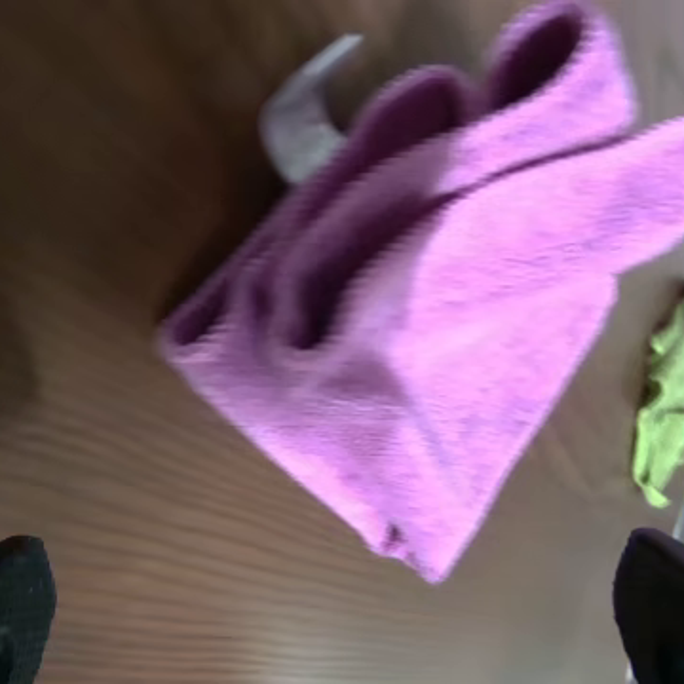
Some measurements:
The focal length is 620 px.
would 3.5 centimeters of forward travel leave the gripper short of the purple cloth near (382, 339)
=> yes
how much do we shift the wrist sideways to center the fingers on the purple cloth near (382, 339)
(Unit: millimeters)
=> right: 16
